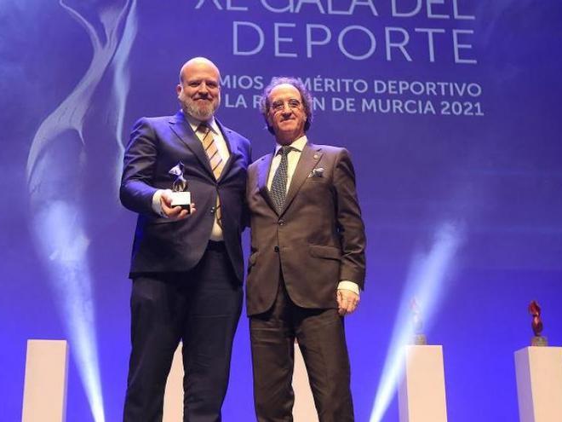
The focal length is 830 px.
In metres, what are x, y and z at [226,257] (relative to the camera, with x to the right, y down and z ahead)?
(-0.16, 0.13, 2.40)

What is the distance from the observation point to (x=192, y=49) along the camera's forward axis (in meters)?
4.62

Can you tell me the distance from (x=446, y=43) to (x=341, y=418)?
301 centimetres

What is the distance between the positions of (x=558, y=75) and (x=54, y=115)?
2880 mm

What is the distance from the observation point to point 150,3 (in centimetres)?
467

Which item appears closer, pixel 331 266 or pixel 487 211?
pixel 331 266

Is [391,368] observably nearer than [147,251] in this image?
No

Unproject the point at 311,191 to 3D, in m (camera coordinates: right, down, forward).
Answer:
(0.09, -0.06, 2.53)

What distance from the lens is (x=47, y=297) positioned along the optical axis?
4230 millimetres

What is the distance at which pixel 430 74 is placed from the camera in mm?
4752

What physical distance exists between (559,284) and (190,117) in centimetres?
278

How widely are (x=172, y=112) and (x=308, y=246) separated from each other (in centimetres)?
225

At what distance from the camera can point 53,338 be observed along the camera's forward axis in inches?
165

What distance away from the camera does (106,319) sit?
4262mm

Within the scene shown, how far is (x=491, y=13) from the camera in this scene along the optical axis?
4925 millimetres

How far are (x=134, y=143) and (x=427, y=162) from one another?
2.51 meters

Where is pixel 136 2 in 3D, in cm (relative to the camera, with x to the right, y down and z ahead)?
(-81, -117, 466)

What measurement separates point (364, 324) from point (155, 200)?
241 cm

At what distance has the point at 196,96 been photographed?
99.5 inches

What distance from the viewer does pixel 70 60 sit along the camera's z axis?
178 inches
